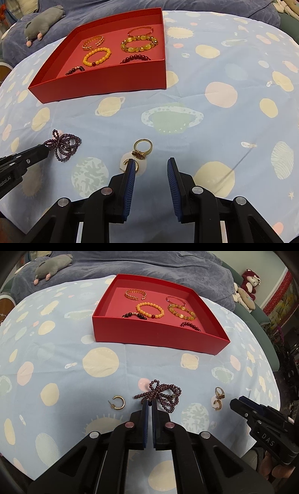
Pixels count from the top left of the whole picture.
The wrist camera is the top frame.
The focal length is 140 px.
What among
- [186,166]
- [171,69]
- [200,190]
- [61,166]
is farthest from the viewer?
[171,69]

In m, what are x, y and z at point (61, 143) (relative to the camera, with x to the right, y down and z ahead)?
(-0.120, 0.029, 0.171)

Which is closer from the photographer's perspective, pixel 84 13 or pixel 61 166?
pixel 61 166

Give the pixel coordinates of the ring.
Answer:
[142, 147]

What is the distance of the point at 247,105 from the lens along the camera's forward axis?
16.4 cm

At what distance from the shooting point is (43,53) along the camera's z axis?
1.309 ft

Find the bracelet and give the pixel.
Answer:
[65,144]

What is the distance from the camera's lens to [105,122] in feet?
0.607

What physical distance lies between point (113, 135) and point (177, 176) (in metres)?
0.104

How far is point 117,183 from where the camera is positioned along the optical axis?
0.089 metres

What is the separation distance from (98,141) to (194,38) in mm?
269

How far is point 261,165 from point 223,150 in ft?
0.173

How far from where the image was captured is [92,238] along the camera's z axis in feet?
0.141

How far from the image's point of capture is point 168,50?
24.4cm

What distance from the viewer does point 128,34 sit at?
0.297 m

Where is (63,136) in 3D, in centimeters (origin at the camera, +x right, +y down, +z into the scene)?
(-11.9, 2.0, 17.6)

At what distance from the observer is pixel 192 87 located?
0.191 m

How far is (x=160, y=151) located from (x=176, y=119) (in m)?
0.042

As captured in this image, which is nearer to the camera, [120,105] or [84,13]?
[120,105]
